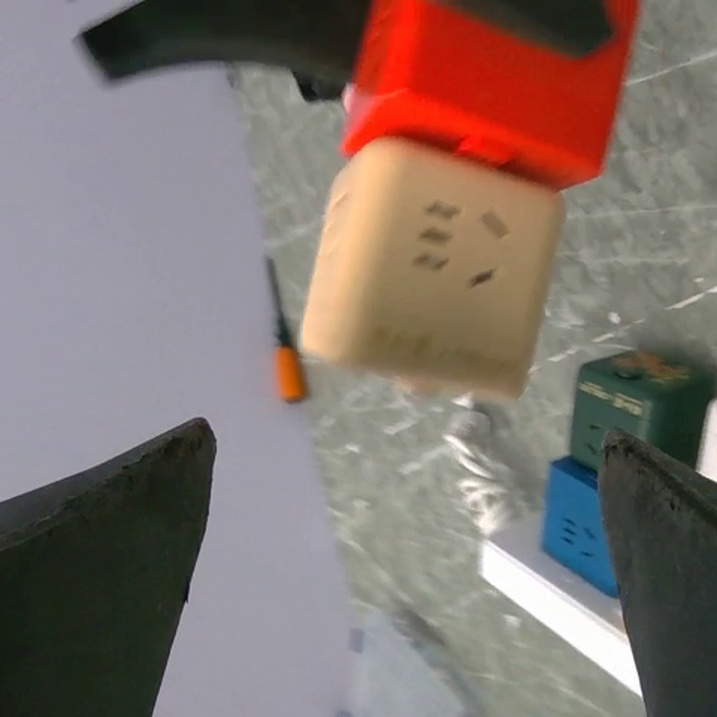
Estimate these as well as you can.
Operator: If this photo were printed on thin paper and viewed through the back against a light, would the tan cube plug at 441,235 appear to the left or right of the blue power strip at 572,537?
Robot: right
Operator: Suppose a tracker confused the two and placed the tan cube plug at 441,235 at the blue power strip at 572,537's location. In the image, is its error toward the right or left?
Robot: right
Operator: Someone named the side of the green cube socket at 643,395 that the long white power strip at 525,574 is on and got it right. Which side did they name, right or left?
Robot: left
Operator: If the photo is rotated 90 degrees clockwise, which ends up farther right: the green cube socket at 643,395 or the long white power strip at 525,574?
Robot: the green cube socket
